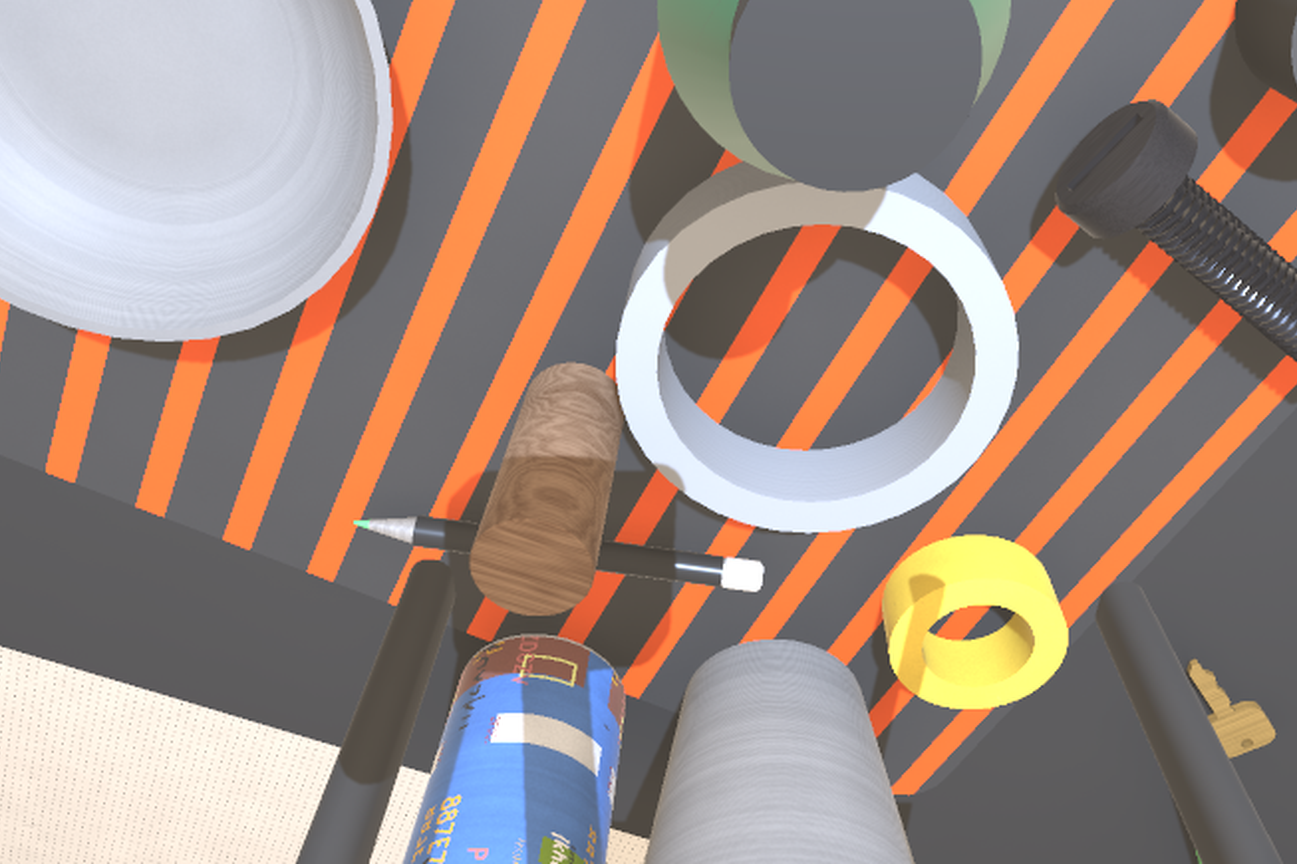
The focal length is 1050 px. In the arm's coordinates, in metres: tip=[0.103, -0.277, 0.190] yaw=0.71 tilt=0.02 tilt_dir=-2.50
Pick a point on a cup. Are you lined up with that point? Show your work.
Cup: at (775, 765)
Where the gripper would land: (765, 297)
Gap right in the picture ≈ 0.008 m
Gap up in the picture ≈ -0.110 m
Picture right, in the arm's axes = (cos(yaw), sin(yaw)) = (cos(0.71), sin(0.71)) = (0.758, 0.652)
Picture up, in the arm's axes = (-sin(yaw), cos(yaw)) = (-0.652, 0.758)
Move = gap right * picture right + gap up * picture up = 0.008 * (0.758, 0.652) + (-0.110) * (-0.652, 0.758) = (0.078, -0.078) m
Goal = tip + move = (0.103, -0.277) + (0.078, -0.078) = (0.181, -0.355) m
Length of the move = sqrt(0.078^2 + (-0.078)^2) = 0.110 m
Lined up (within 0.02 m)? 0.110 >= 0.02, so no
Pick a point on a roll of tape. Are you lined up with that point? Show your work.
Roll of tape: at (835, 473)
Where the gripper would land: (765, 297)
Gap right in the picture ≈ 0.022 m
Gap up in the picture ≈ -0.045 m
Picture right, in the arm's axes = (cos(yaw), sin(yaw)) = (cos(0.71), sin(0.71)) = (0.758, 0.652)
Picture up, in the arm's axes = (-sin(yaw), cos(yaw)) = (-0.652, 0.758)
Move = gap right * picture right + gap up * picture up = 0.022 * (0.758, 0.652) + (-0.045) * (-0.652, 0.758) = (0.046, -0.020) m
Goal = tip + move = (0.103, -0.277) + (0.046, -0.020) = (0.149, -0.297) m
Length of the move = sqrt(0.046^2 + (-0.020)^2) = 0.050 m
Lined up (within 0.02 m)? 0.050 >= 0.02, so no
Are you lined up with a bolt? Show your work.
Bolt: at (1208, 239)
Where the gripper would land: (765, 297)
Gap right in the picture ≈ 0.097 m
Gap up in the picture ≈ 0.029 m
Picture right, in the arm's axes = (cos(yaw), sin(yaw)) = (cos(0.71), sin(0.71)) = (0.758, 0.652)
Picture up, in the arm's axes = (-sin(yaw), cos(yaw)) = (-0.652, 0.758)
Move = gap right * picture right + gap up * picture up = 0.097 * (0.758, 0.652) + 0.029 * (-0.652, 0.758) = (0.055, 0.085) m
Goal = tip + move = (0.103, -0.277) + (0.055, 0.085) = (0.158, -0.192) m
Length of the move = sqrt(0.055^2 + 0.085^2) = 0.101 m
Lined up (within 0.02 m)? 0.101 >= 0.02, so no
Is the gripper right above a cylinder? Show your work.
Cylinder: at (551, 493)
Where the gripper would land: (765, 297)
Gap right in the picture ≈ -0.046 m
Gap up in the picture ≈ -0.021 m
Picture right, in the arm's axes = (cos(yaw), sin(yaw)) = (cos(0.71), sin(0.71)) = (0.758, 0.652)
Picture up, in the arm's axes = (-sin(yaw), cos(yaw)) = (-0.652, 0.758)
Move = gap right * picture right + gap up * picture up = -0.046 * (0.758, 0.652) + (-0.021) * (-0.652, 0.758) = (-0.021, -0.046) m
Goal = tip + move = (0.103, -0.277) + (-0.021, -0.046) = (0.082, -0.323) m
Length of the move = sqrt((-0.021)^2 + (-0.046)^2) = 0.051 m
Lined up (within 0.02 m)? 0.051 >= 0.02, so no
